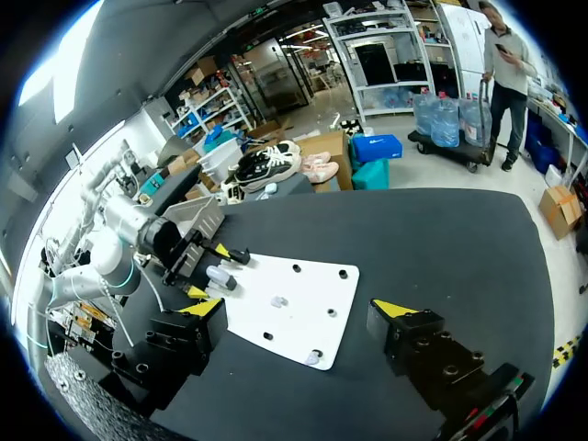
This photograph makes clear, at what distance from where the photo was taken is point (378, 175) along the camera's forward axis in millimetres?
1173

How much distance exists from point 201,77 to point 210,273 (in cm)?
387.8

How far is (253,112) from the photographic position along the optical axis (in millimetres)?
2965

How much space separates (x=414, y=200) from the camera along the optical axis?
32.5cm

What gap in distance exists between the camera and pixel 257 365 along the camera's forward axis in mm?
237

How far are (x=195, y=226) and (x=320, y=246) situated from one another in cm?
32.8

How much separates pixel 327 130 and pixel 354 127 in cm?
130.4

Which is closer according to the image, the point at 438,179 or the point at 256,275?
the point at 256,275

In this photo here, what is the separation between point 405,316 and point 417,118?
1996 mm

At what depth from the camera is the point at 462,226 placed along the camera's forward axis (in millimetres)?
244

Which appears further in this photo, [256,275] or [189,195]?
[189,195]

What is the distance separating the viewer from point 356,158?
48.60 inches

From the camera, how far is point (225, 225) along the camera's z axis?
1.732 ft

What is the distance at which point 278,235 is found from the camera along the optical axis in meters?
0.407

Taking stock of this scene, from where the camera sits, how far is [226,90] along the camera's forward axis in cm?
262.1

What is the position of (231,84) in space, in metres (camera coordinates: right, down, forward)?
(-1.146, -2.531, 2.519)

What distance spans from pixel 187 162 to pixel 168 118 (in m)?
3.406

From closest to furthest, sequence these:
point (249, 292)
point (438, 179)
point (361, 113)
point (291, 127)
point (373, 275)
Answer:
point (373, 275) < point (249, 292) < point (438, 179) < point (361, 113) < point (291, 127)

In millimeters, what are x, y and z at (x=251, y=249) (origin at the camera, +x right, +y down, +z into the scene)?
(-102, 41, 414)

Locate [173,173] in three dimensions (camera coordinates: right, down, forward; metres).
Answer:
(-1.591, -0.734, 2.024)

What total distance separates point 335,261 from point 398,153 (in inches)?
46.79

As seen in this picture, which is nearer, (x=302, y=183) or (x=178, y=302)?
(x=178, y=302)

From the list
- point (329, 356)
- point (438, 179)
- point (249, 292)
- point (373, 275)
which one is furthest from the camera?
point (438, 179)
